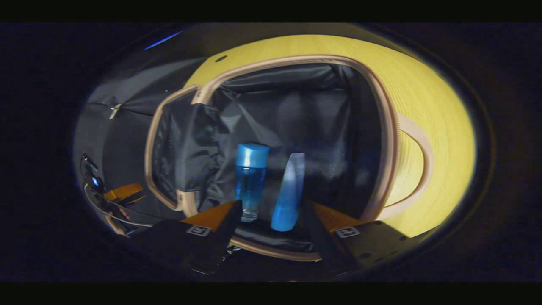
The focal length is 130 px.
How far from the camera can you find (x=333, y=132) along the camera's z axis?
160 millimetres

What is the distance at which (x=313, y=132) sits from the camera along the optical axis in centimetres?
16.9

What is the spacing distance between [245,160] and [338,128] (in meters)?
0.139

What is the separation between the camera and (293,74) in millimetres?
135

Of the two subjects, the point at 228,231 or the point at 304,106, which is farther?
the point at 304,106

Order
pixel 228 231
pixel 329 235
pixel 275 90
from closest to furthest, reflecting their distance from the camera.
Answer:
pixel 329 235, pixel 228 231, pixel 275 90

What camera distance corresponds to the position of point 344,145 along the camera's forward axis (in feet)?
0.511

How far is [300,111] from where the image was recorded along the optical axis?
17.0 centimetres

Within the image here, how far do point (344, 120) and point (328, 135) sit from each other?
0.037 m

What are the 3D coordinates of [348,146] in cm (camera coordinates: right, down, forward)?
(10.8, -2.6, 15.4)

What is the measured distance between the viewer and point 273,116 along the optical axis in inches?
7.22

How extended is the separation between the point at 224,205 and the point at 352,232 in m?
0.135

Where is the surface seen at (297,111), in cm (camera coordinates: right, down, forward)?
(3.9, -8.6, 17.1)

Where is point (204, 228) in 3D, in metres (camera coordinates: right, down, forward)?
(-0.051, 0.057, 0.075)

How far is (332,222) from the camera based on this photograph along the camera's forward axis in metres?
0.093

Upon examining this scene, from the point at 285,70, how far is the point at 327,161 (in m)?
0.159

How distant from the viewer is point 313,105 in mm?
163

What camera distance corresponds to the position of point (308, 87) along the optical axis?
6.15 inches

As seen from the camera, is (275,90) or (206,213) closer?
(206,213)

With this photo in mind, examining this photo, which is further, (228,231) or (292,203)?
(292,203)

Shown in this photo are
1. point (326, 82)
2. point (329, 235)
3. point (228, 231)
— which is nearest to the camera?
point (329, 235)

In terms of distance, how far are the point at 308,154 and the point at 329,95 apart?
0.112m

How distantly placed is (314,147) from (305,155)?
0.72 inches
